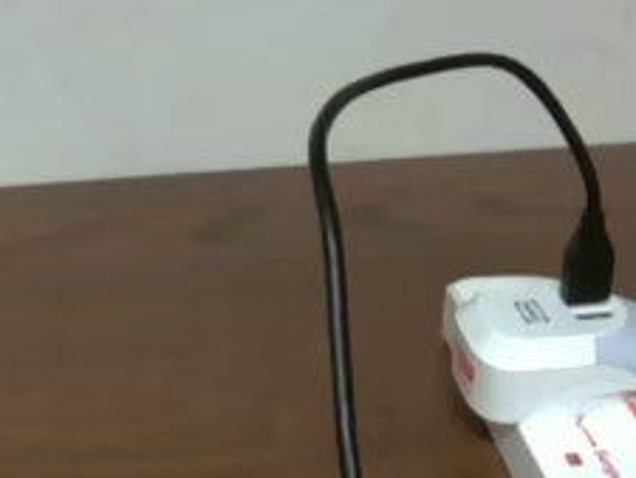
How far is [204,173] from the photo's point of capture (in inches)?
24.49

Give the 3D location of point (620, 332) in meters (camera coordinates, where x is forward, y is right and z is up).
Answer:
(0.344, 0.105, -0.034)

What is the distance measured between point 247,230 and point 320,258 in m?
0.054

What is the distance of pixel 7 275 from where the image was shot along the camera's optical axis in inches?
19.69

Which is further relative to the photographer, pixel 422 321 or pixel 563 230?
pixel 563 230

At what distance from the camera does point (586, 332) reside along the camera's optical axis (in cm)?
34.2

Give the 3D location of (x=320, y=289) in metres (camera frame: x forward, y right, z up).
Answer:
(0.482, 0.000, -0.027)

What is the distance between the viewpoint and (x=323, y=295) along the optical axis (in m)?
0.479

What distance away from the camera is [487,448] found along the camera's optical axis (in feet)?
1.219

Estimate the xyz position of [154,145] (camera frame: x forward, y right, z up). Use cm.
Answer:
(61.1, -11.1, 6.2)

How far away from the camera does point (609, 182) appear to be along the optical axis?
595 mm

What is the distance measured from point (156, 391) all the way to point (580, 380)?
17.6 cm

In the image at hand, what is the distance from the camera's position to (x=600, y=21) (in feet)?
2.031

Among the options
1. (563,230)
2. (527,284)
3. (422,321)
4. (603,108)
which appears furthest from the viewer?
(603,108)

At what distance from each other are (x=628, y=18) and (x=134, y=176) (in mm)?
328

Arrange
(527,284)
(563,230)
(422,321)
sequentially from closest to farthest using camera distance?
(527,284)
(422,321)
(563,230)

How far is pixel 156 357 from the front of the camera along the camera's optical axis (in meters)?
0.428

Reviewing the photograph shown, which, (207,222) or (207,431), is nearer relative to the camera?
(207,431)

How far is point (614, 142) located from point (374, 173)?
0.532 ft

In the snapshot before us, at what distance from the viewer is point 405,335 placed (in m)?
0.446

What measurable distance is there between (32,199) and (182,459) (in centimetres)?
28.8

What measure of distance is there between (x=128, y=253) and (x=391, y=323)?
0.529 feet

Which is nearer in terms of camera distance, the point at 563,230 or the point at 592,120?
the point at 563,230
